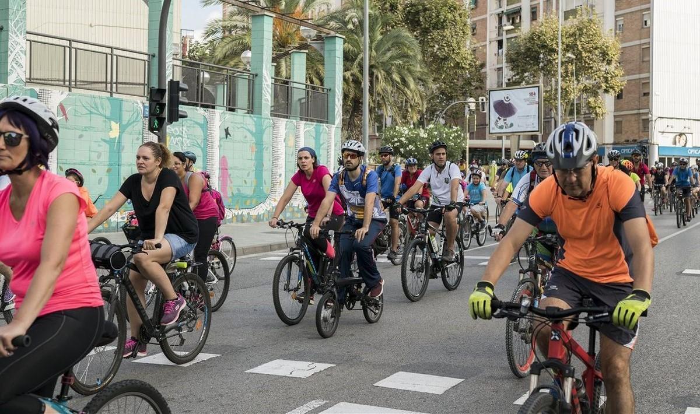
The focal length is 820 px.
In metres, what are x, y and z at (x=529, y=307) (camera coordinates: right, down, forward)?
(0.75, 0.42, 3.46)

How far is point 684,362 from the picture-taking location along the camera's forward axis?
650 cm

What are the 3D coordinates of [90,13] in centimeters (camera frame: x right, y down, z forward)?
(-940, -703, 2986)

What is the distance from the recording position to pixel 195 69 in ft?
72.0

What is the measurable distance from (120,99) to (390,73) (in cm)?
2001

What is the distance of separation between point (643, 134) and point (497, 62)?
59.4 ft

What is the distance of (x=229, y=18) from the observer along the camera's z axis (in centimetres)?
3269

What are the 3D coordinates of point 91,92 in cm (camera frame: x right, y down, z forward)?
(-604, -268, 1928)

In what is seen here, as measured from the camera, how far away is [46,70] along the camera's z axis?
18.0m

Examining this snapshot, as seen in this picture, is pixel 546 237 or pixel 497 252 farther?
pixel 546 237

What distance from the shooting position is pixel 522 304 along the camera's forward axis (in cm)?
348

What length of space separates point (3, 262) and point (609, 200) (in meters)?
2.63

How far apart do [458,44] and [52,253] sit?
49.9 m

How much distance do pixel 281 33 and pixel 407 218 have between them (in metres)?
19.7

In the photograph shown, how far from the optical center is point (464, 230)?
17.0 meters

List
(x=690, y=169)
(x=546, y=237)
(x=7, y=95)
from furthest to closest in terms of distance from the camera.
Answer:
(x=690, y=169)
(x=7, y=95)
(x=546, y=237)

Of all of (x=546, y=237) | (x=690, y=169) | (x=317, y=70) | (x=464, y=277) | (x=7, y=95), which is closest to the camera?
(x=546, y=237)

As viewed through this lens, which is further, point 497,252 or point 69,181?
point 497,252

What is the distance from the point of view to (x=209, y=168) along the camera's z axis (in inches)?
869

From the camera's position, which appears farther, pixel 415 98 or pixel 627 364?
pixel 415 98

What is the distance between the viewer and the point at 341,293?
25.8 feet

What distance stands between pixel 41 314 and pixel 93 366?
8.98ft

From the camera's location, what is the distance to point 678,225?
21.3 metres
